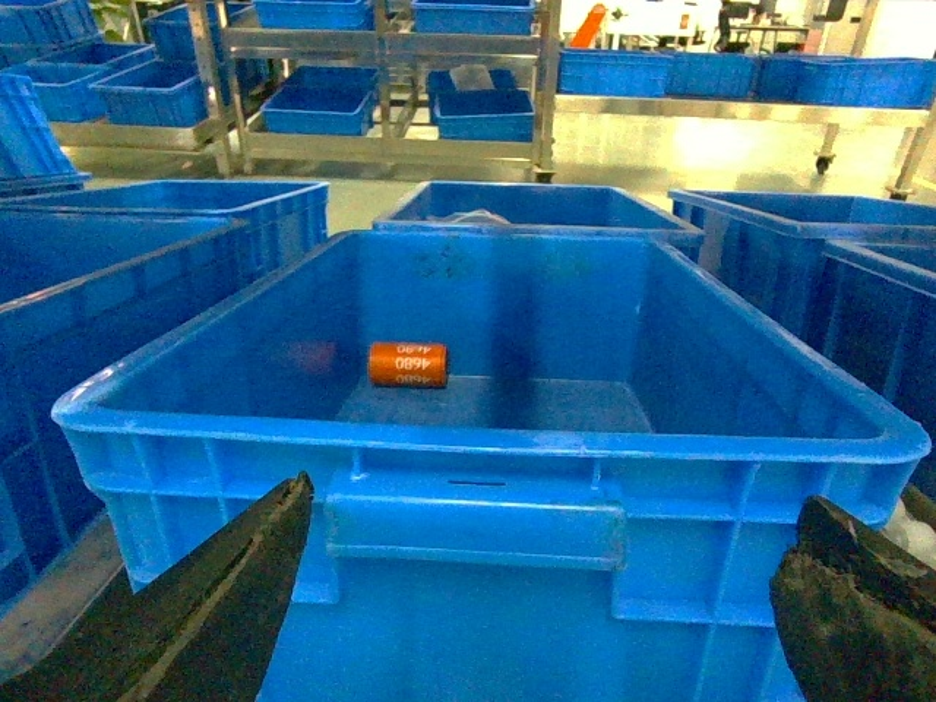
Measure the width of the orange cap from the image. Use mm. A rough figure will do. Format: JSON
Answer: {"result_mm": 45}
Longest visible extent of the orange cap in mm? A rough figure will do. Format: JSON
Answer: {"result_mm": 81}
